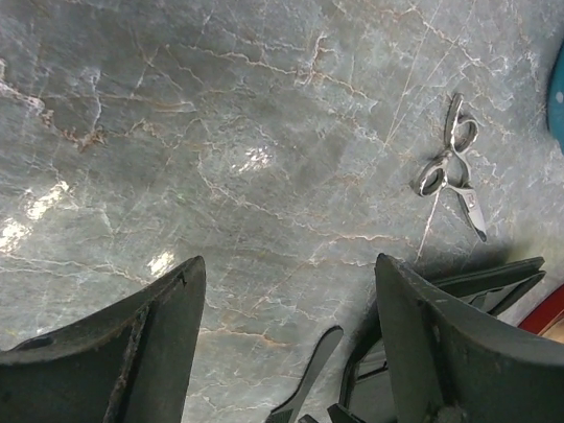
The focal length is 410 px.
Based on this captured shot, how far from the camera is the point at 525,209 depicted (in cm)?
36.5

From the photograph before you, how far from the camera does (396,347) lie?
11.6 cm

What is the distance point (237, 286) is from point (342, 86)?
0.118 m

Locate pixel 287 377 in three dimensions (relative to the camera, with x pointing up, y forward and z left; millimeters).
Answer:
(-128, 314, -5)

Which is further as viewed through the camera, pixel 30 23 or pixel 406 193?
pixel 406 193

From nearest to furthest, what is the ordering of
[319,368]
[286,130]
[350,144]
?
[286,130] < [350,144] < [319,368]

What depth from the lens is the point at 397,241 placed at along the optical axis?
0.926 ft

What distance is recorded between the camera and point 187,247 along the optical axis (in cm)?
19.2

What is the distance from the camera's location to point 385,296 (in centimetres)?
12.9

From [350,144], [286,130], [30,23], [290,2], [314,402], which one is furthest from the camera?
[314,402]

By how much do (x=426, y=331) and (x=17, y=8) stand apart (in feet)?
0.444

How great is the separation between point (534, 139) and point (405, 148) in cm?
13.9

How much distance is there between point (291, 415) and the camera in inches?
13.93

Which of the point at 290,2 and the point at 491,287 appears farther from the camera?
the point at 491,287

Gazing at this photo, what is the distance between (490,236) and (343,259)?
17.7 cm

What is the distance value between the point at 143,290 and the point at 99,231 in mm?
68

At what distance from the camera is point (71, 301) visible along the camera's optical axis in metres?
0.176

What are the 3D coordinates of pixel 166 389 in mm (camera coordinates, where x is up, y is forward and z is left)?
(-46, 105, 30)

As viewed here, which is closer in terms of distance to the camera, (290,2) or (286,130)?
(290,2)

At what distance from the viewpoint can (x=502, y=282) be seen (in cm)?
35.3

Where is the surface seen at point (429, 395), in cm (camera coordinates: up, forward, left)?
(-4.0, 8.8, -3.2)

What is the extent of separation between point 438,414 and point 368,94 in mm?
148

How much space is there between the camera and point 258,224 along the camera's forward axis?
206mm
